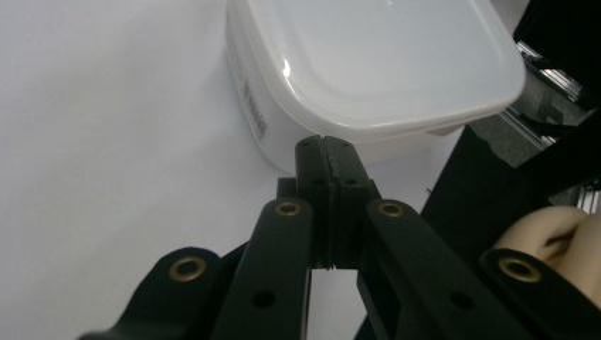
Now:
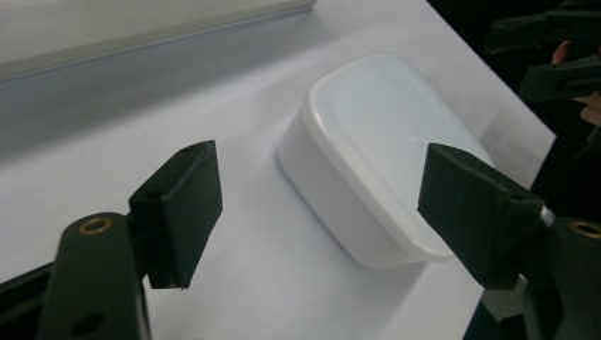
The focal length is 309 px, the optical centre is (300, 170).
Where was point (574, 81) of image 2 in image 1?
out of view
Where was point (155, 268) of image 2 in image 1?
on the gripper
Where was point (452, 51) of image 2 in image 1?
out of view
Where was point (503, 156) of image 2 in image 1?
out of view
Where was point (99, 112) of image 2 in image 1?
out of view
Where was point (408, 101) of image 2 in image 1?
out of view
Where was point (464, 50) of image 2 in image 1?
out of view
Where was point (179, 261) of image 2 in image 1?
on the gripper
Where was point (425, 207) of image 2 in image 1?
on the gripper
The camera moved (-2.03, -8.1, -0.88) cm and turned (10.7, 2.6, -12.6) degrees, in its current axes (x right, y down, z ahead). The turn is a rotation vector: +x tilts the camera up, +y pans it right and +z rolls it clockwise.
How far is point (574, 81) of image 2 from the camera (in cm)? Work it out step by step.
In image 1: out of view, so can't triangulate
Depth by eye ≈ 19.5 cm
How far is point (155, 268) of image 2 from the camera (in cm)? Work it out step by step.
In image 1: it moves with the camera, so can't triangulate
Depth by eye ≈ 7.6 cm
